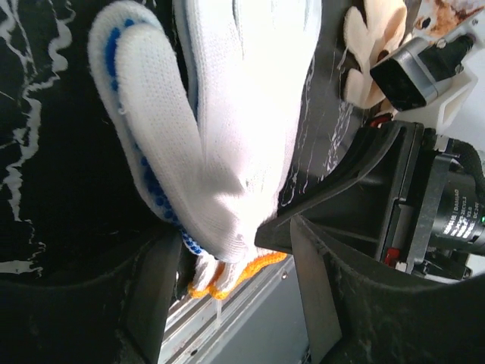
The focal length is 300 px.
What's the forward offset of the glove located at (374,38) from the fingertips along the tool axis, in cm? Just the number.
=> 22.4
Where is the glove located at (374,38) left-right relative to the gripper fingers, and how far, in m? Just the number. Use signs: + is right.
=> +0.138
